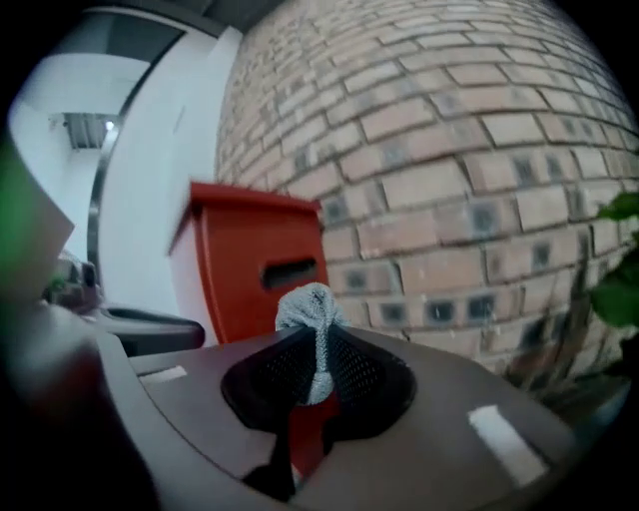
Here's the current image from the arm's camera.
Of the grey cloth located at x=312, y=310 and the surface at x=339, y=210, which one is farther from the camera? Reply in plain English.
=> The surface at x=339, y=210 is the more distant one.
If I'm looking through this camera, how far away is the surface at x=390, y=283? (Unit: inches) Reply in plain English.
=> Around 8.5 in.
I want to know how far the surface at x=226, y=308 is from the camera. (Unit: inches) Reply in plain English.
=> Its depth is about 4.4 in.
Tell me if the surface at x=213, y=257 is beyond 10 in from the camera. (yes/no)
=> No
What's the range from the camera to the surface at x=230, y=176? (Unit: inches) Reply in plain English.
=> Somewhere near 17.4 in.
What's the distance from my viewpoint to the surface at x=289, y=290? (Unit: inches) Reply in plain English.
=> I'd estimate 6.9 in.
